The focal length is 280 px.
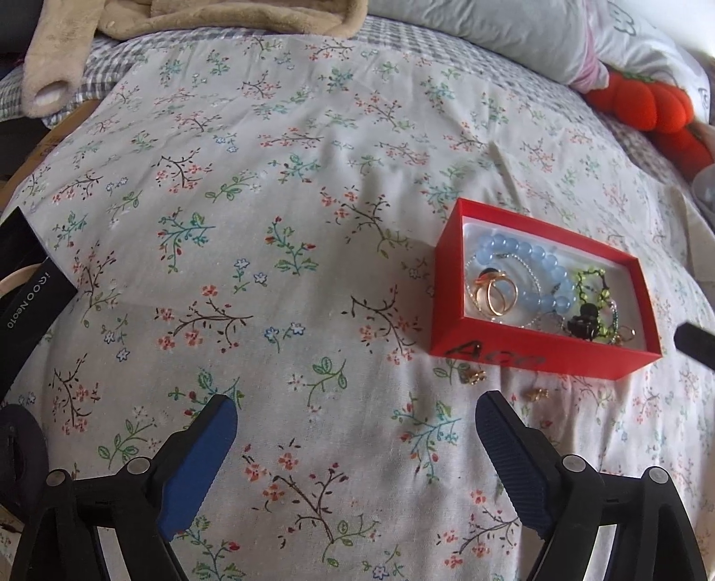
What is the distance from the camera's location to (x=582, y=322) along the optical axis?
18.3 centimetres

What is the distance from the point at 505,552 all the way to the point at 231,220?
0.300m

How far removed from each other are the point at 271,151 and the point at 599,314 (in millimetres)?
308

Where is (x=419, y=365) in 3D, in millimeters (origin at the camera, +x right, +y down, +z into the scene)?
(39, 41, 204)

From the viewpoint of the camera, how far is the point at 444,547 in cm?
14.6

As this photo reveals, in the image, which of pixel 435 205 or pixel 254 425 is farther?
pixel 435 205

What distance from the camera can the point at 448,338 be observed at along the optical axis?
18.8cm

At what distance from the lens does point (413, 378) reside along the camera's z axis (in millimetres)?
199

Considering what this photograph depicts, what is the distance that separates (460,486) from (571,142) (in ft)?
1.564

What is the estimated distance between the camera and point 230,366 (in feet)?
0.586

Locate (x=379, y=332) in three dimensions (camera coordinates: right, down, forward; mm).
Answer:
(13, 20, 206)

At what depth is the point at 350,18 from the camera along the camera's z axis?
1.134ft

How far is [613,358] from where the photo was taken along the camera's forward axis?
17.7 centimetres

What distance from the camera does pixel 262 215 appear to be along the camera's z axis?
0.235 m

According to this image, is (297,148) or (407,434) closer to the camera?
(407,434)

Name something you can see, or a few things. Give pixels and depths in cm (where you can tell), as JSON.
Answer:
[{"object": "blue bead bracelet", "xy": [539, 253]}, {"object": "red box", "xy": [527, 354], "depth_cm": 19.0}, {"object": "black carton", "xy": [27, 294]}, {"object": "green bead bracelet", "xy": [599, 294]}]

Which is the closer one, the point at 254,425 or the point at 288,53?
the point at 254,425

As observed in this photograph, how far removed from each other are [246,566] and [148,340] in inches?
5.74
